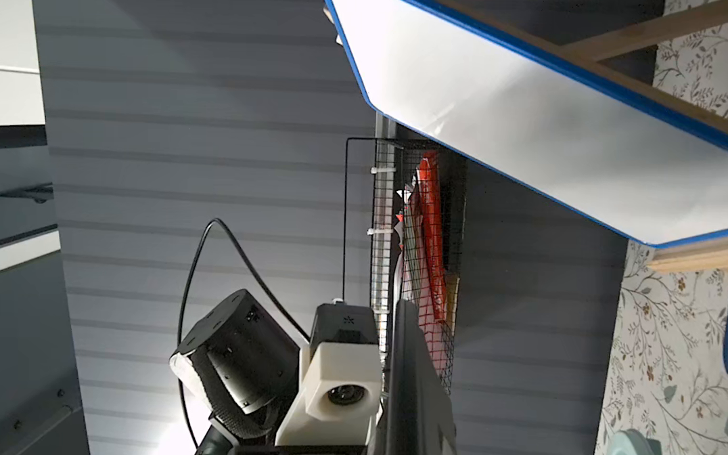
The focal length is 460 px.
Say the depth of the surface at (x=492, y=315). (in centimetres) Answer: 71.3 cm
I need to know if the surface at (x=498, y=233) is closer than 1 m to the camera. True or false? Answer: true
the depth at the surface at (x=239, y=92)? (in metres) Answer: 0.711 m
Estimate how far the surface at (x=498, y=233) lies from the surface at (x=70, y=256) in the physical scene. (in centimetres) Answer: 71.7 cm
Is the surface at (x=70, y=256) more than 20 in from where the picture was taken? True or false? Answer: true
